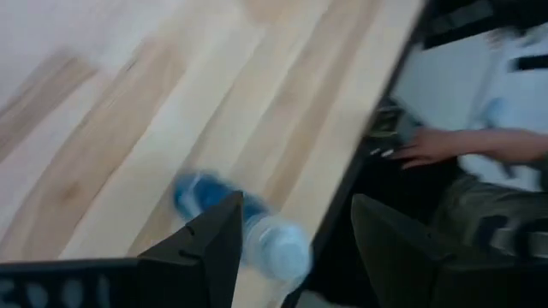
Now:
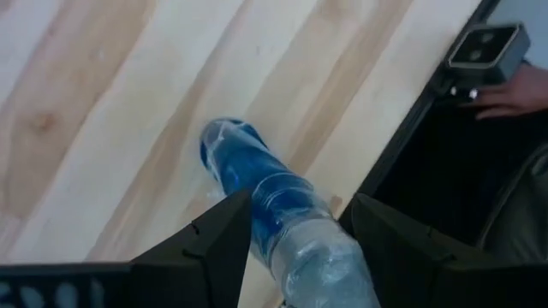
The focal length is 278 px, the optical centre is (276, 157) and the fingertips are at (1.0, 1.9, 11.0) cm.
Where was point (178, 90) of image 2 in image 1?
[176, 159]
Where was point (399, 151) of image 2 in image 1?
[345, 197]
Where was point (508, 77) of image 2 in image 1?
[407, 140]
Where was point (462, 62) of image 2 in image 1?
[377, 132]
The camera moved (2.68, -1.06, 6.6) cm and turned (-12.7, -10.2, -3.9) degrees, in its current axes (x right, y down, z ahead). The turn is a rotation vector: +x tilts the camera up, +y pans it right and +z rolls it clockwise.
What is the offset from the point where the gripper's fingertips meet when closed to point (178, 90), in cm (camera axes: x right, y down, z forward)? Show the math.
In image 1: (176, 159)
Lens distortion: small
With the camera's turn undone = (176, 159) rotated by (12.7, 10.2, 3.9) degrees = (230, 93)
Disparity in x = 230 - 178 = 52 px
Pixels from centre = 230 - 276 = -46 px
Depth = (focal length × move right - pixels from centre × move ahead) / disparity = (278 × 2.68 - (-46) × 6.6) / 52 = (745.04 - (-303.6)) / 52 = 1048.64 / 52 = 20.2 cm
Right of the camera = (x - centre x) × depth / focal length = (178 - 276) × 20.2 / 278 = -7.1 cm
Down from the camera = (y - centre y) × depth / focal length = (90 - 157) × 20.2 / 278 = -4.9 cm
From the fingertips = (right, down, depth) - fingertips = (-7.1, -4.9, 20.2) - (1.0, 1.9, 11.0) = (-8.1, -6.8, 9.2) cm
Between the fingers? no
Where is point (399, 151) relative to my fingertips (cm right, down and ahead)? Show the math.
In image 1: (345, 197)
Lens distortion: small
With the camera's turn undone = (345, 197) rotated by (12.7, 10.2, 3.9) degrees = (399, 142)
Disparity in y = 142 - 151 = -9 px, too small to triangulate
Estimated depth ≈ 28.9 cm
Right of the camera = (x - centre x) × depth / focal length = (399 - 276) × 28.9 / 278 = 12.8 cm
Down from the camera = (y - centre y) × depth / focal length = (151 - 157) × 28.9 / 278 = -0.6 cm
From the fingertips = (right, down, depth) - fingertips = (12.8, -0.6, 28.9) - (1.0, 1.9, 11.0) = (11.8, -2.5, 17.9) cm
Between the fingers? no
